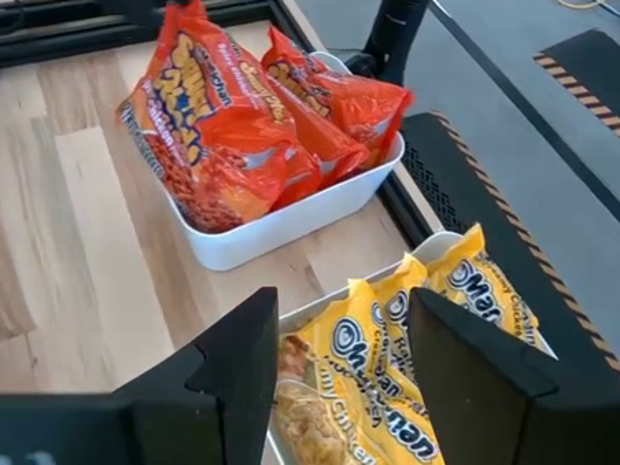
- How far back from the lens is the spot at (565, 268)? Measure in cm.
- Roughly 146.8 cm
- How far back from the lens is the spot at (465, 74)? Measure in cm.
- Roughly 186.3 cm
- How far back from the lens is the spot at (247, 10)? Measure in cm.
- Roughly 52.4 cm
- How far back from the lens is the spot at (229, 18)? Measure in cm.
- Roughly 52.3 cm
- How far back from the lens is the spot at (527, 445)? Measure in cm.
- Roughly 6.1 cm
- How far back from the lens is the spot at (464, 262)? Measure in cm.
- Roughly 30.7 cm
